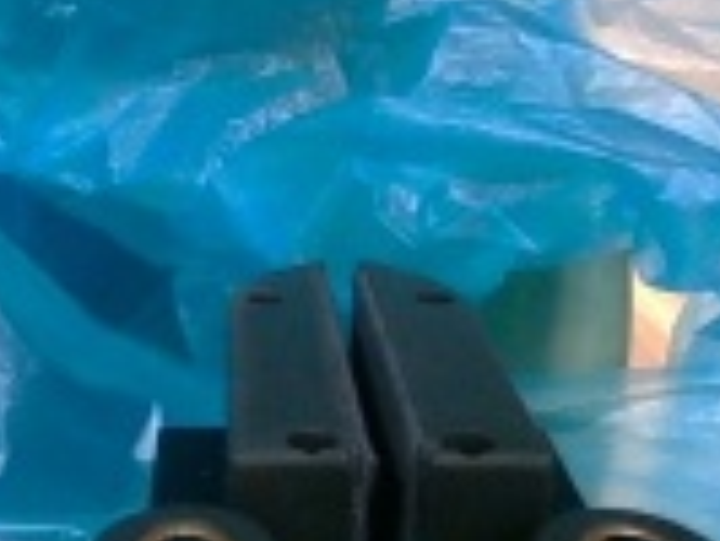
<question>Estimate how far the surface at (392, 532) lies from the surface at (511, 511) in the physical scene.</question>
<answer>0.9 centimetres</answer>
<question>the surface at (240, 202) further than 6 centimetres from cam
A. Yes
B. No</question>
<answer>A</answer>
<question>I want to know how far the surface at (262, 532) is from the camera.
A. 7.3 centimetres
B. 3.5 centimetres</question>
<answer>A</answer>
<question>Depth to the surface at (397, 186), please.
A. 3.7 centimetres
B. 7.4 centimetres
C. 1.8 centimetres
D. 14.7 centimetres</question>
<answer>D</answer>
